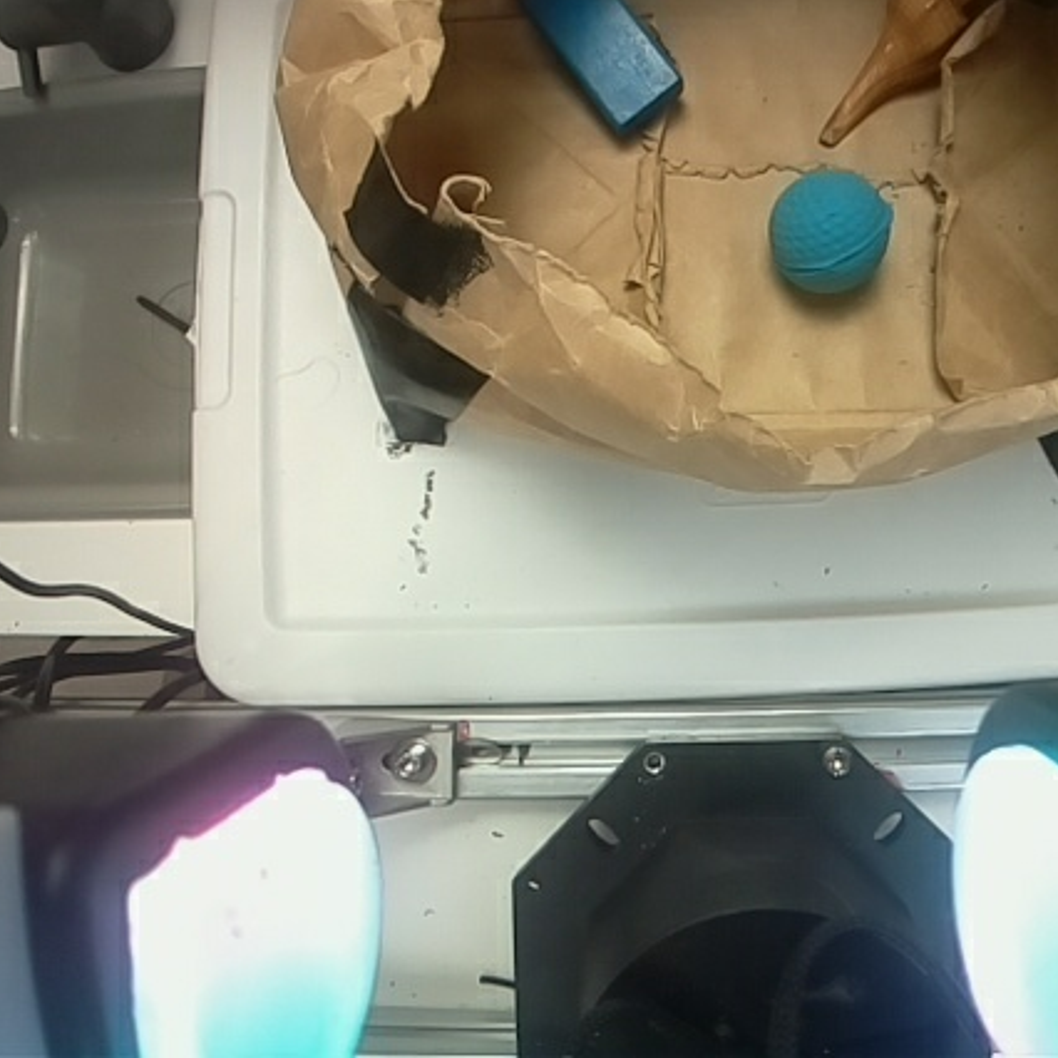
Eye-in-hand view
the blue ball near [833, 219] real width: 0.04 m
sensor-to-blue ball near [833, 219] distance: 0.27 m
